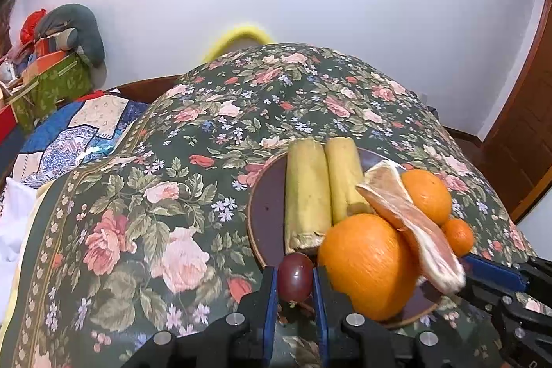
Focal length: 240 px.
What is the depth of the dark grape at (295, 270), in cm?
12.2
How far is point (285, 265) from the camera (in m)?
0.119
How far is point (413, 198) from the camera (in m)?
0.184
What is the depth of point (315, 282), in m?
0.109
